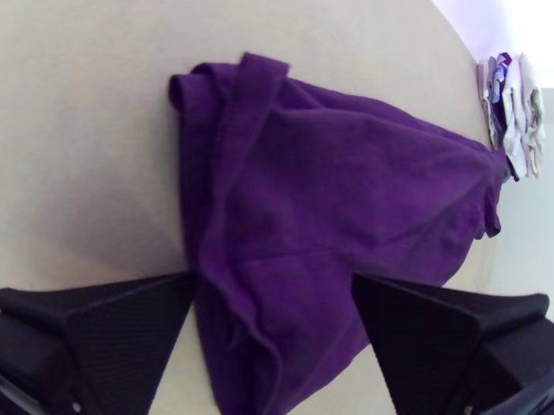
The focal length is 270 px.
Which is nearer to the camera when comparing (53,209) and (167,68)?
(53,209)

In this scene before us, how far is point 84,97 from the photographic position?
0.080m

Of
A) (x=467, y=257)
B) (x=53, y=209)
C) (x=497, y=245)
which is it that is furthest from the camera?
(x=497, y=245)

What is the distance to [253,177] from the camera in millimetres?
111

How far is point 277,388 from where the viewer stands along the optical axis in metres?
0.121

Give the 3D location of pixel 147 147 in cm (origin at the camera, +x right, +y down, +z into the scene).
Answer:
(-5.3, -2.5, 9.9)

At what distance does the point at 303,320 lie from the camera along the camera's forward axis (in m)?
0.126

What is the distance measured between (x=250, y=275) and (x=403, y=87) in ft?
0.717

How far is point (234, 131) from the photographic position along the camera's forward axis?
3.92 inches

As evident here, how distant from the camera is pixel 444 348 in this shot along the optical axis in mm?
50

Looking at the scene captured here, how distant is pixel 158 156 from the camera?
10.2cm

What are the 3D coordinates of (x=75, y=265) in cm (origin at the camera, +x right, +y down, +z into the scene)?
(-8.2, 2.3, 8.3)

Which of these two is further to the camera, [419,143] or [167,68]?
[419,143]

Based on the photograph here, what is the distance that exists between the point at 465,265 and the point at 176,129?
0.505 metres

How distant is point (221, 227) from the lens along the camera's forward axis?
10.6cm

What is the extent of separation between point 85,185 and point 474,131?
0.563 metres

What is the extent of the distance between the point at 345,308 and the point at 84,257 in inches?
5.42

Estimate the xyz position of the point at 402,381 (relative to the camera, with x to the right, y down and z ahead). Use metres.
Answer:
(0.040, 0.056, 0.065)

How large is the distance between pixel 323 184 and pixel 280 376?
0.105 meters

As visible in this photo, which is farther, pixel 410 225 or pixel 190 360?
pixel 410 225

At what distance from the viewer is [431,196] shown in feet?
0.623

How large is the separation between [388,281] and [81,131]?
0.127m

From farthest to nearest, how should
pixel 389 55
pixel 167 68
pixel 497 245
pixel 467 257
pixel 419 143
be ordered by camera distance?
1. pixel 497 245
2. pixel 467 257
3. pixel 389 55
4. pixel 419 143
5. pixel 167 68
